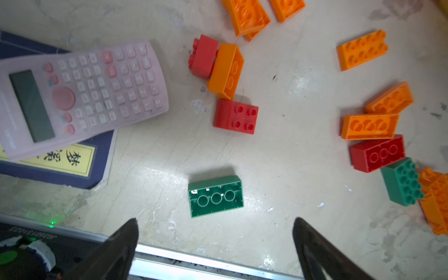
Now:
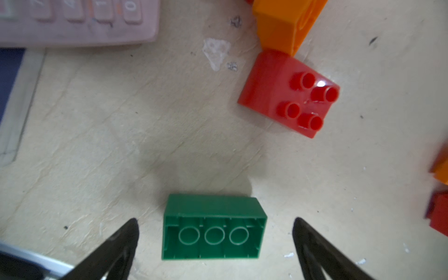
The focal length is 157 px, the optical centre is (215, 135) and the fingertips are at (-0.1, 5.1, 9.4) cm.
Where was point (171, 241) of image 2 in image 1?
[194, 206]
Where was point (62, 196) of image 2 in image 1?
[131, 200]
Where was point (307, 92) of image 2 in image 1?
[241, 114]
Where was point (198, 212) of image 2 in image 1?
[204, 186]
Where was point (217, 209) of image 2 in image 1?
[214, 183]
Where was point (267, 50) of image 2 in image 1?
[220, 99]
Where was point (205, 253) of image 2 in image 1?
[214, 209]
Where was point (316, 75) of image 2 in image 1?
[243, 105]
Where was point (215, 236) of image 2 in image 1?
[217, 198]
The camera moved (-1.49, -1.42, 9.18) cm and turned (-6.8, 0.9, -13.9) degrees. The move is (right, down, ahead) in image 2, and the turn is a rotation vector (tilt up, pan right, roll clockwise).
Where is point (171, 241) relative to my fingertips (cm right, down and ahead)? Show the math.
In image 1: (194, 206)
Lens distortion: small
Without the rotation = (194, 206) rotated by (6.8, -0.9, 13.9) degrees = (179, 178)
Shift in y = 178 - 241 = -63 px
Pixels from centre = 178 - 135 = 43 px
Depth = (focal length * move down - pixels from centre * move ahead) / shift = (157 * (-1.42) - 43 * 9.18) / (-63) = (-222.94 - 394.74) / (-63) = -617.68 / (-63) = 9.8 cm
Right of the camera: about -2.7 cm
Down from the camera: about 6.2 cm
Offset = (right, down, depth) - fingertips = (-2.7, 6.2, 9.8) - (-0.1, 5.1, 9.4) = (-2.6, 1.1, 0.4) cm
Between the fingers? maybe
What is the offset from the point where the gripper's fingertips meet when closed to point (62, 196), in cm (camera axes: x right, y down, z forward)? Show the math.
In image 1: (131, 200)
Lens distortion: small
Without the rotation = (131, 200) rotated by (6.8, -0.9, 13.9) degrees = (120, 158)
Shift in x = 120 - 62 = 58 px
Pixels from centre = 120 - 215 = -95 px
Depth = (focal length * move right - pixels from centre * move ahead) / shift = (157 * (-1.49) - (-95) * 9.18) / 58 = (-233.93 - (-872.1)) / 58 = 638.17 / 58 = 11.0 cm
Right of the camera: about -10.7 cm
Down from the camera: about 4.1 cm
Offset = (right, down, depth) - fingertips = (-10.7, 4.1, 11.0) - (-0.1, 5.1, 9.4) = (-10.6, -1.0, 1.6) cm
Between the fingers? no
